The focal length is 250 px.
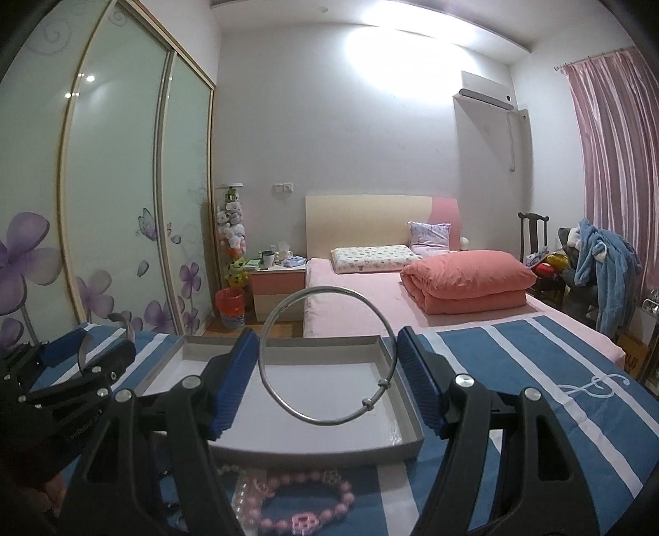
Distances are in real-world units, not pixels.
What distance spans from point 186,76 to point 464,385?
7.639 feet

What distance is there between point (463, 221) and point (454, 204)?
24.1 centimetres

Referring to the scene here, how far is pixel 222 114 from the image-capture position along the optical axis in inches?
77.78

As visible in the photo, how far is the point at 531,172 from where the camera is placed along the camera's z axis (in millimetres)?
2160

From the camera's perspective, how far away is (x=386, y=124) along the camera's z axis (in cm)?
209.5

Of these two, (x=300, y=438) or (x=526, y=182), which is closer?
(x=300, y=438)

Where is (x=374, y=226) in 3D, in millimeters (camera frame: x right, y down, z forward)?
(412, -382, 2233)

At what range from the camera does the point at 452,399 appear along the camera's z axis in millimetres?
68

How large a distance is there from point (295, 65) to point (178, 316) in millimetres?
2480

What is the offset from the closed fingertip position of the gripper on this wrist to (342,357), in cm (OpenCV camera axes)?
(2.0, 9.7, 24.0)

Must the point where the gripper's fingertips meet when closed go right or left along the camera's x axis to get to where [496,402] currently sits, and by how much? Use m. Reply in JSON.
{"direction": "right", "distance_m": 0.056}

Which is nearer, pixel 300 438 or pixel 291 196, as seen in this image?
pixel 300 438

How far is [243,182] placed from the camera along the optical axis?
2.155 m

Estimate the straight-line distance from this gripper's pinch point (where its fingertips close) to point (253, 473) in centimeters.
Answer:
17.9

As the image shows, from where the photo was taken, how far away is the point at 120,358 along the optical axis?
0.407ft

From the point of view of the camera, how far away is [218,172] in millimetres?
2110

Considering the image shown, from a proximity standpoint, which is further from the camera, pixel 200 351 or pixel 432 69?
pixel 432 69

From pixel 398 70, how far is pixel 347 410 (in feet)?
9.386

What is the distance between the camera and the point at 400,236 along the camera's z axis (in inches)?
88.71

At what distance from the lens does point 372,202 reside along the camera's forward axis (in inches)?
86.61

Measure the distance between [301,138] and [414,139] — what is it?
3.565 ft

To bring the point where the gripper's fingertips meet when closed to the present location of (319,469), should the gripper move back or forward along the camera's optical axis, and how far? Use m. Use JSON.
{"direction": "forward", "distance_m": 0.050}

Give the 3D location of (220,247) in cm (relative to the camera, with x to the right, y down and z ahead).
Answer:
(-96.7, -19.3, 213.6)

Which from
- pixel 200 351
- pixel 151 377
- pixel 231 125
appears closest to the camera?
pixel 151 377

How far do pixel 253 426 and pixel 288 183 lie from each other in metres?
2.185

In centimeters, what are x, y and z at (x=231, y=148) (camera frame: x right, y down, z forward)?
(-91.4, -113.3, 206.9)

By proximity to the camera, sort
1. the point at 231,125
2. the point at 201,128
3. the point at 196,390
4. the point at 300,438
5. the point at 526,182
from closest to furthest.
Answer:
the point at 196,390
the point at 300,438
the point at 201,128
the point at 231,125
the point at 526,182
